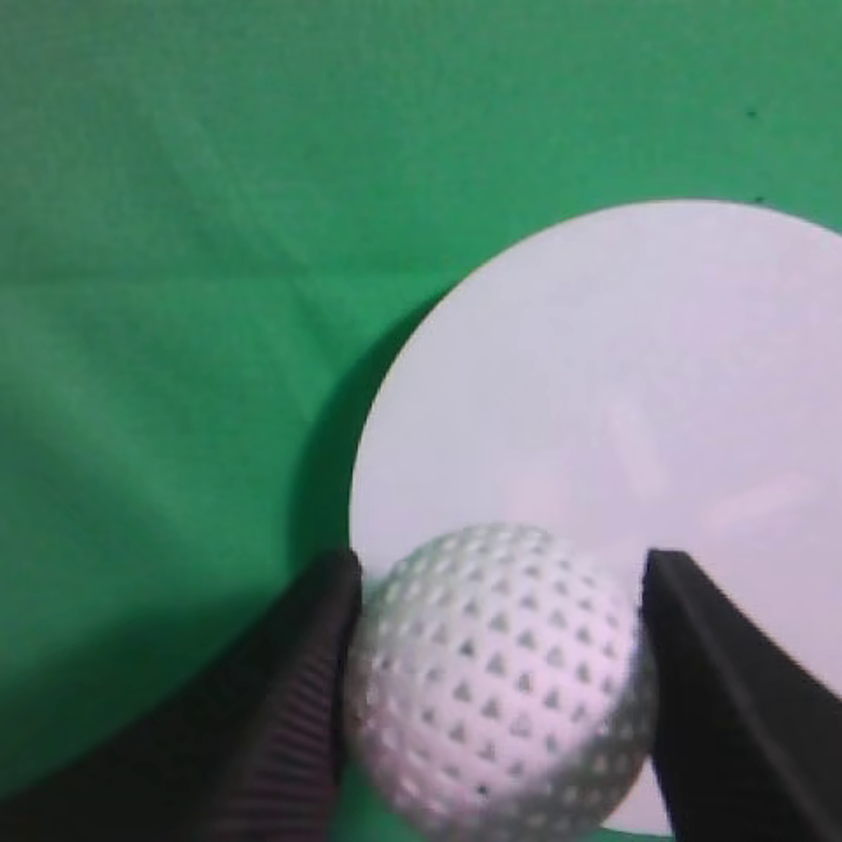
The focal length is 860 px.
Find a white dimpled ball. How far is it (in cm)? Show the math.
Position in the image: (500, 697)
Endpoints: (346, 683), (655, 683)
Size in pixels = 655 − 346 = 309 px
Physical size ≈ 3.5 cm
Depth = focal length × physical size / size in pixels = 860 × 3.5 / 309 = 9.7 cm
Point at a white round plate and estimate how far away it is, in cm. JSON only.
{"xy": [707, 378], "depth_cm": 15.6}
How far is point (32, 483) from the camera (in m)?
0.199
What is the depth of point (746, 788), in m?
0.072
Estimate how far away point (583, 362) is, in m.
0.158
